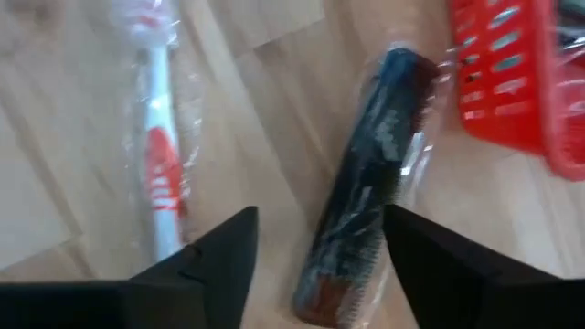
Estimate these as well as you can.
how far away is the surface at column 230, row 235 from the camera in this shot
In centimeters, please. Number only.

8

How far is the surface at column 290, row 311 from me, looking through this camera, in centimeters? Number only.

14

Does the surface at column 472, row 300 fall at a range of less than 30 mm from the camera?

nope

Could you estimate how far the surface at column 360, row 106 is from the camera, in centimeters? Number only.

13

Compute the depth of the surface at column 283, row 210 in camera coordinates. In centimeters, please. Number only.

13

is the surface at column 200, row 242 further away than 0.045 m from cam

yep

